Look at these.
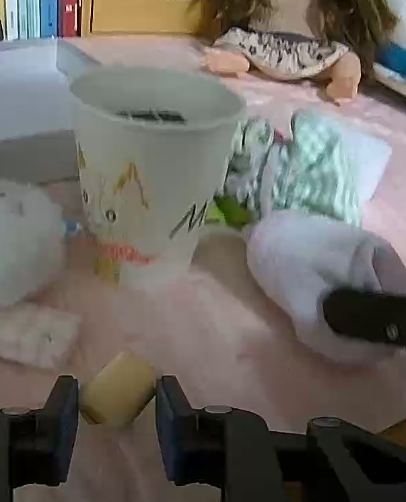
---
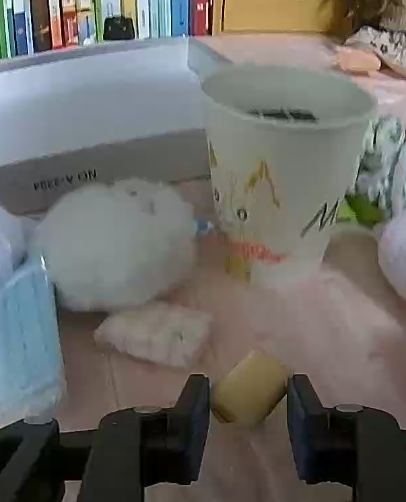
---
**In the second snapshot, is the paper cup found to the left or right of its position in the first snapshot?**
right

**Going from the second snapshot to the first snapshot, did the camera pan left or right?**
right

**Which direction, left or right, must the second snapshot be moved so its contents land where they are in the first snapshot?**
left

